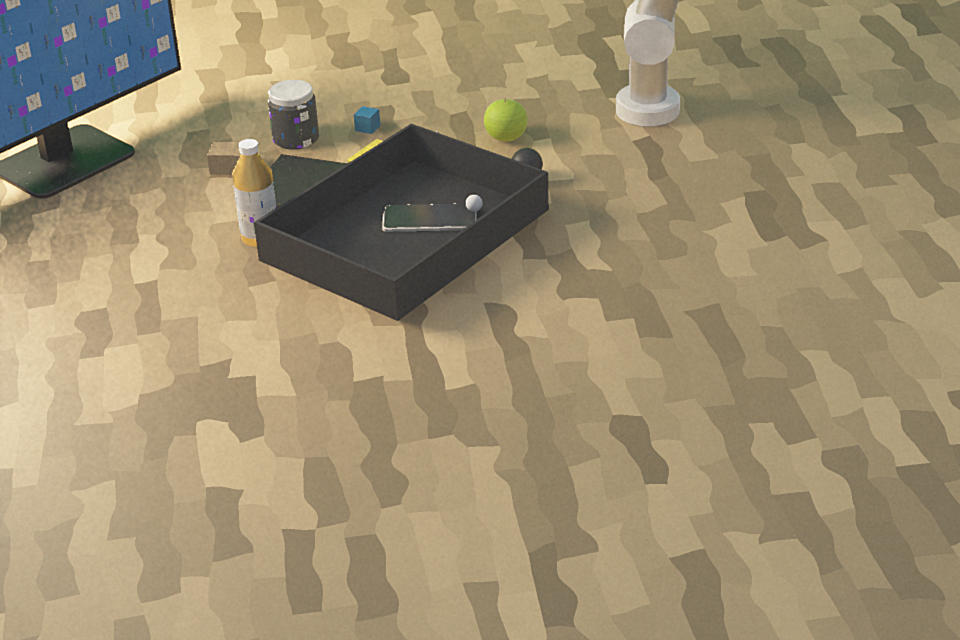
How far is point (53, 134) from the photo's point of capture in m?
3.058

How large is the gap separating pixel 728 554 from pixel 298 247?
0.906 m

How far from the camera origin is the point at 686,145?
10.035 ft

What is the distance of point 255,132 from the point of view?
124.31 inches

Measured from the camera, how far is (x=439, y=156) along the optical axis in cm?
299.5

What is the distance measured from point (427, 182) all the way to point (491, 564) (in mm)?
971

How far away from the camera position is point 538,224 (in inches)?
112.58

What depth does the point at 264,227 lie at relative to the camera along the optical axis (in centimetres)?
274.5

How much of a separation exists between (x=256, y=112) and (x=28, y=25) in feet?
1.568

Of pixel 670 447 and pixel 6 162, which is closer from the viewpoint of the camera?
pixel 670 447

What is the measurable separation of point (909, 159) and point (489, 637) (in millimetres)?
1349

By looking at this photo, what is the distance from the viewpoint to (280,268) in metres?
2.772

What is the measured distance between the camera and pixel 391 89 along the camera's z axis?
3.278m

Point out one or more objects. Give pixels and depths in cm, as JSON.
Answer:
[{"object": "jar", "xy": [293, 114], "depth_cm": 305.1}, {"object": "phone", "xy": [427, 217], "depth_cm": 287.0}]

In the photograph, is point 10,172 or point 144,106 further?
point 144,106

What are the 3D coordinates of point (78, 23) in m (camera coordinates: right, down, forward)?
(-0.708, -0.523, 2.996)

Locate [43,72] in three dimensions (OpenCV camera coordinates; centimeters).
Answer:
(-76.6, -43.4, 297.9)
